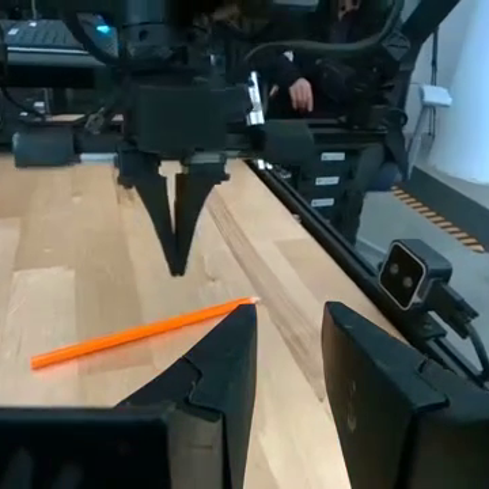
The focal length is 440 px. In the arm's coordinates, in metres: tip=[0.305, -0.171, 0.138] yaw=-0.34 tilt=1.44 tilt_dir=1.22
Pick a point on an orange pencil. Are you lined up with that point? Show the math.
Orange pencil: pixel (94, 345)
Spot straight below the gripper: below the picture
Error right in the picture ~ -0.103 m
Error up in the picture ~ 0.143 m
Picture right, in the arm's axes = (cos(yaw), sin(yaw)) = (cos(-0.34), sin(-0.34)) = (0.943, -0.333)
Picture up, in the arm's axes = (-sin(yaw), cos(yaw)) = (0.333, 0.943)
Move = error right * picture right + error up * picture up = -0.103 * (0.943, -0.333) + 0.143 * (0.333, 0.943) = (-0.050, 0.169) m
Target = tip + move = (0.305, -0.171) + (-0.050, 0.169) = (0.255, -0.002) m
Length of the move = sqrt((-0.050)**2 + 0.169**2) = 0.176 m
Lined up (within 0.02 m)? 0.176 >= 0.02, so no
